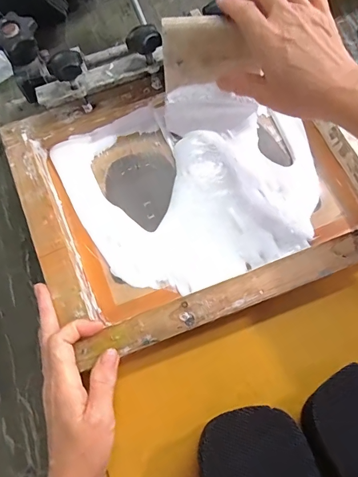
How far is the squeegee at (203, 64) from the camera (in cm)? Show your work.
Endpoints: (209, 15), (209, 130)
Real span ≈ 11.5 cm
Span in the image = 130 - 15 = 115 px
Focal length ≈ 370 px
Distance = focal length · real span / span in the image = 370 · 11.5 / 115 = 37.0 cm
